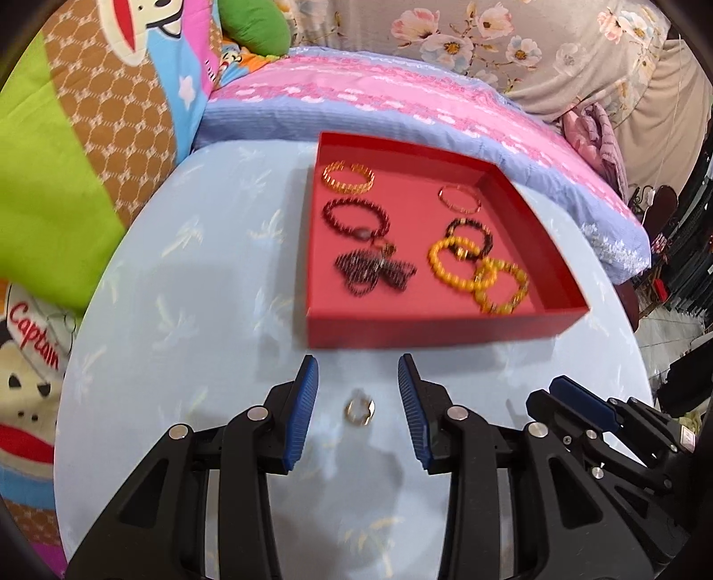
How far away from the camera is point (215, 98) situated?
358mm

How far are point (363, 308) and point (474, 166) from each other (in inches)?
10.44

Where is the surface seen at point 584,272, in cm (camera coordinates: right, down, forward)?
(33.3, -2.6, 29.7)

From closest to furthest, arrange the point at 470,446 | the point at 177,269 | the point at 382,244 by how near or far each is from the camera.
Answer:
the point at 470,446, the point at 177,269, the point at 382,244

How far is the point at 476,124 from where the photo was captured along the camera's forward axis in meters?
0.478

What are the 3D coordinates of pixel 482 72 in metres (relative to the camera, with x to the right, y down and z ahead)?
(0.548, -0.943, 0.818)

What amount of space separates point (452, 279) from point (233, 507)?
22.5cm

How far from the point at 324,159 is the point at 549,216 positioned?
36.5cm

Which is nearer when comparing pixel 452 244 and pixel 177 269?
pixel 177 269

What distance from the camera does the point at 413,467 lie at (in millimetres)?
145

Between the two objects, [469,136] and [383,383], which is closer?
[383,383]

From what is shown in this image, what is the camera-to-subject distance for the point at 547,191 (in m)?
0.433

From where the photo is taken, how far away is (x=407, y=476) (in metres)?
0.141

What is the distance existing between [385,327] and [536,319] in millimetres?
118

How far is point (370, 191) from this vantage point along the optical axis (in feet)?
0.973

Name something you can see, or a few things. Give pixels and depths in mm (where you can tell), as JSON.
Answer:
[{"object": "red tray", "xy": [427, 332], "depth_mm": 169}, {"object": "gold bangle", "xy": [349, 177]}, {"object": "small gold ring", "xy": [359, 408]}]

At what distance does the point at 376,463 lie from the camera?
0.145m

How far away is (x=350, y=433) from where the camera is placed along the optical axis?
0.154m
